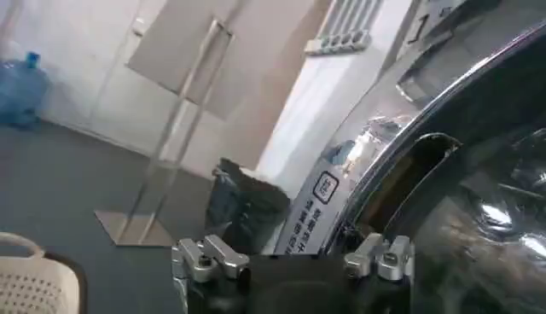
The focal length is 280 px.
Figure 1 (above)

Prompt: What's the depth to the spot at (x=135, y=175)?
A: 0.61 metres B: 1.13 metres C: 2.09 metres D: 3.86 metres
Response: C

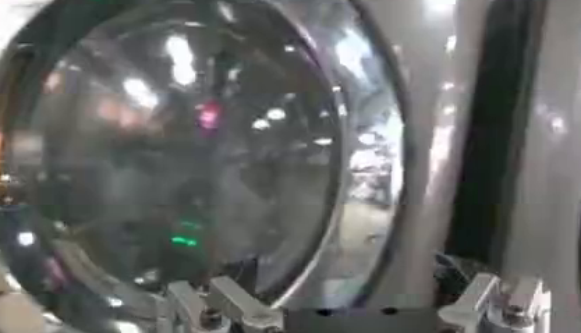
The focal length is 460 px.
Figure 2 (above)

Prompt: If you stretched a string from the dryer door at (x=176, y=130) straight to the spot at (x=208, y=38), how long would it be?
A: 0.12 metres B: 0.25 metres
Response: A

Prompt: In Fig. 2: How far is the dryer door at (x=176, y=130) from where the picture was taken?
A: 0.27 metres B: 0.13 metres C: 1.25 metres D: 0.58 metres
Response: D

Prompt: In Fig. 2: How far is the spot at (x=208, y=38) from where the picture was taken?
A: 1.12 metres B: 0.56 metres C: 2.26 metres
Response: B

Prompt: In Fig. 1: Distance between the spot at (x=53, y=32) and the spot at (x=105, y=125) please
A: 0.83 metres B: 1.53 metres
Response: A

